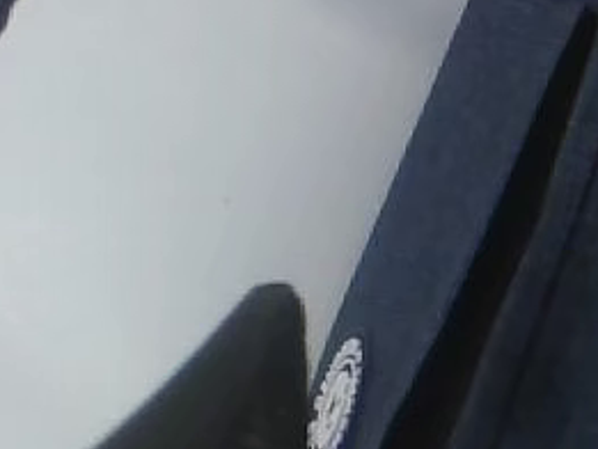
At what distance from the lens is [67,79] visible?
0.322 m

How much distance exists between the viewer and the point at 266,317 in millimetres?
110

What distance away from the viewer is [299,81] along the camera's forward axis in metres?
0.314

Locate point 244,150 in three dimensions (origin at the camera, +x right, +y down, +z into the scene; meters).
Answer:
(-0.015, -0.021, 0.319)

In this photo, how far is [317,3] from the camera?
310 mm

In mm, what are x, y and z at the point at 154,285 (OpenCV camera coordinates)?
(-39, 16, 327)

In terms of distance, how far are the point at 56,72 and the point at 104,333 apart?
74 millimetres

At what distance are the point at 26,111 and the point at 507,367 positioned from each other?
8.74 inches

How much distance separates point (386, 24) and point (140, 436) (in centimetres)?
23.1

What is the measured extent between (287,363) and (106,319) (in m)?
0.228

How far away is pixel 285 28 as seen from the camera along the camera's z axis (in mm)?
312

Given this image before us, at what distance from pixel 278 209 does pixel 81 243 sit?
0.181 feet

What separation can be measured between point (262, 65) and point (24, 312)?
95 mm

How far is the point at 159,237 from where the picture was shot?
32.5 centimetres

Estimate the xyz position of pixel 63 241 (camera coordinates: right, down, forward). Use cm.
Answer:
(-6.4, 0.4, 32.9)

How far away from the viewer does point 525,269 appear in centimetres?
13.1

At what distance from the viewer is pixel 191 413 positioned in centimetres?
9.4

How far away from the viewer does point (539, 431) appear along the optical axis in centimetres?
13.3
